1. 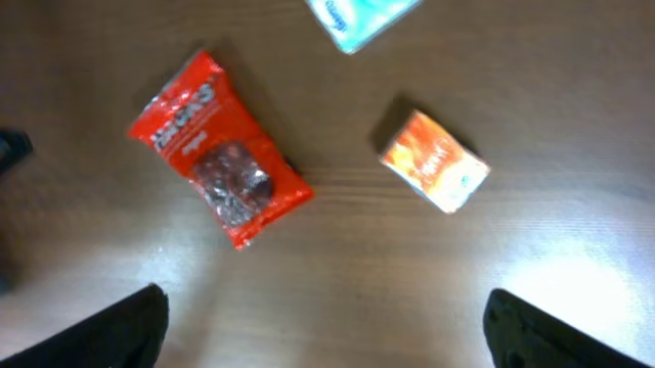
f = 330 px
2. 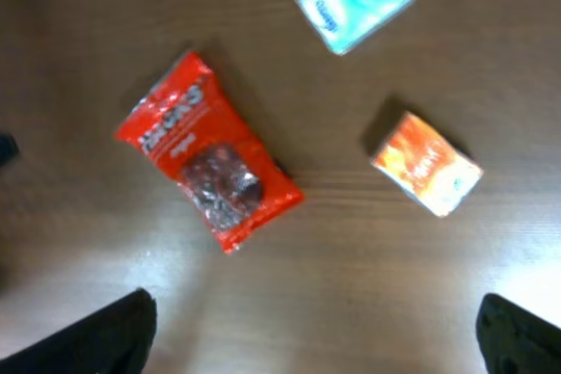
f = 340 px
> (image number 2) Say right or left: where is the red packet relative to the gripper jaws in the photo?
left
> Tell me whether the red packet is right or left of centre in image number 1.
left
